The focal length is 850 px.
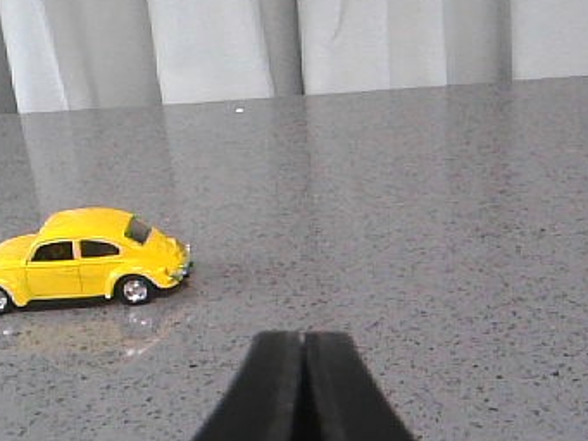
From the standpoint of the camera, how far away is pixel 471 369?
34.4 centimetres

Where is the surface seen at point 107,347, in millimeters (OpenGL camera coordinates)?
(-83, -57, -384)

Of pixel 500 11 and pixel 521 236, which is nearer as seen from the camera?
pixel 521 236

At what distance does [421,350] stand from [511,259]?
9.8 cm

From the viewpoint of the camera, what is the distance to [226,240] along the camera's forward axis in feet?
1.575

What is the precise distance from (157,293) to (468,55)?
0.426m

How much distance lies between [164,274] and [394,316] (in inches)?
4.45

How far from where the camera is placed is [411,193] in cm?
52.0

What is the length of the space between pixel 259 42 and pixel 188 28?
0.064 metres

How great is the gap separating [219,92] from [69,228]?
0.372 m

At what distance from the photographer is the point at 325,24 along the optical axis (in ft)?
2.387

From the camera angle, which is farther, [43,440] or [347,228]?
[347,228]

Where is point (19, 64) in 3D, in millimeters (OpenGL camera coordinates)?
(-247, 141, -766)

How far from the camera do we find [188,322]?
398mm

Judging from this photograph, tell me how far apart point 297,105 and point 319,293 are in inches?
13.23

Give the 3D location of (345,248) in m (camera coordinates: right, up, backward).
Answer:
(0.028, -0.015, -0.457)

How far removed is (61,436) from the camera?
326 millimetres

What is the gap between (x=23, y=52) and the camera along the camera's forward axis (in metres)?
0.762

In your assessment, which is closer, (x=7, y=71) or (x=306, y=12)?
(x=306, y=12)

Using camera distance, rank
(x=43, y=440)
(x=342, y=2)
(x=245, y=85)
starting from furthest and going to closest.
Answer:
(x=245, y=85)
(x=342, y=2)
(x=43, y=440)

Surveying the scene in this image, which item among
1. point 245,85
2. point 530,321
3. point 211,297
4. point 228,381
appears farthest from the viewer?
point 245,85

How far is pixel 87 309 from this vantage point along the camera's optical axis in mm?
419

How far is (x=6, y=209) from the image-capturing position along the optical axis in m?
0.551
